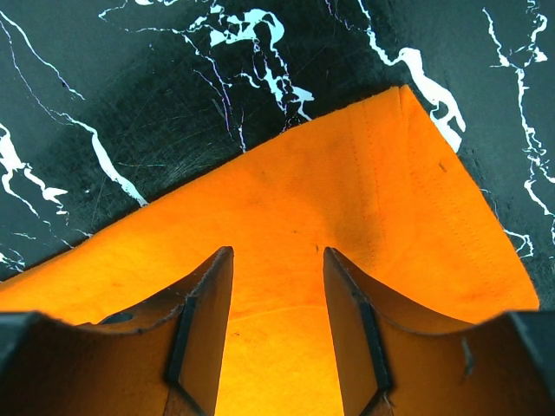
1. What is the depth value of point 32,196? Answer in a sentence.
The distance from the camera to point 32,196 comes out to 0.175 meters.
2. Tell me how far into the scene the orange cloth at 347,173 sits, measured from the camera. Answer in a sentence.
The range from the camera to the orange cloth at 347,173 is 0.152 meters.
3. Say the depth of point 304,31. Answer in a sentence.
In camera coordinates, point 304,31 has a depth of 0.139 meters.
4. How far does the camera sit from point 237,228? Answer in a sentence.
Point 237,228 is at a depth of 0.170 meters.
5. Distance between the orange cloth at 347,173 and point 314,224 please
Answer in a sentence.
The segment joining the orange cloth at 347,173 and point 314,224 has a length of 0.030 meters.
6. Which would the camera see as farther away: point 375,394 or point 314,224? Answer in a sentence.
Of point 375,394 and point 314,224, the one with the larger depth is point 314,224.
